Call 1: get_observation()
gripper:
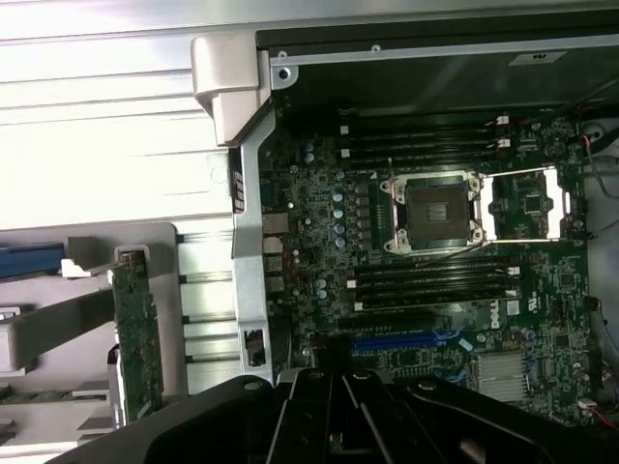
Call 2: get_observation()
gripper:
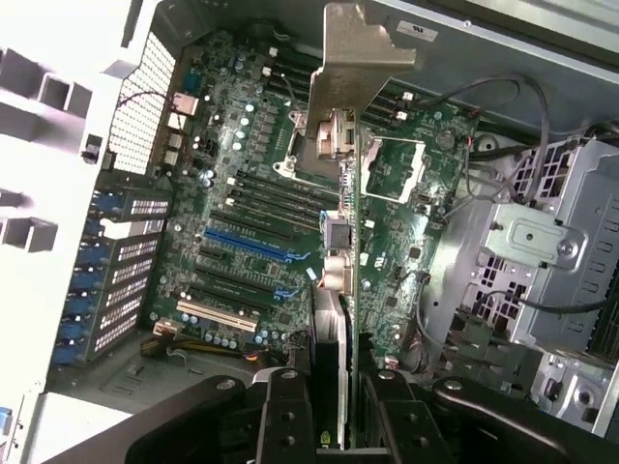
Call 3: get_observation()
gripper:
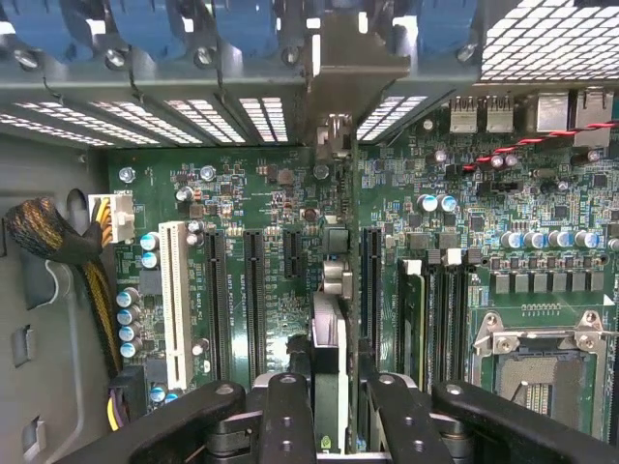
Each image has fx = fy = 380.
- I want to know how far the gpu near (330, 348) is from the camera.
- ~4.9 inches
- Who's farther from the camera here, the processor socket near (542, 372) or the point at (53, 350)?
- The processor socket near (542, 372)
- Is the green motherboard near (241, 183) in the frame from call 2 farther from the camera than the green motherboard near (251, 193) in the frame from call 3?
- Yes
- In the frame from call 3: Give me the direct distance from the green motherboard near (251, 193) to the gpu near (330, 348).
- ~4.0 inches
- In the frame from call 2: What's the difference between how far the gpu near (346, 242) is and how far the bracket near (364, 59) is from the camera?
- ~1.6 inches
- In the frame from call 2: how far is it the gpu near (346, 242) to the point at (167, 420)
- ~3.2 inches
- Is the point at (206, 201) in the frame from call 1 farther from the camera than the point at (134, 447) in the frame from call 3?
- Yes
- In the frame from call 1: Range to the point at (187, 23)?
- ~14.1 inches
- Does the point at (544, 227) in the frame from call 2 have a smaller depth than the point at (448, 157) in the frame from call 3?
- No
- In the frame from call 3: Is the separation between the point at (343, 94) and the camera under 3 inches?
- No
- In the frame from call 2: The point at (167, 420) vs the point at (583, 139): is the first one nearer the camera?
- Yes
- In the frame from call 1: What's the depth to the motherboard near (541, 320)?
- ~14.0 inches
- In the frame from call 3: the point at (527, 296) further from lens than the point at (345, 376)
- Yes
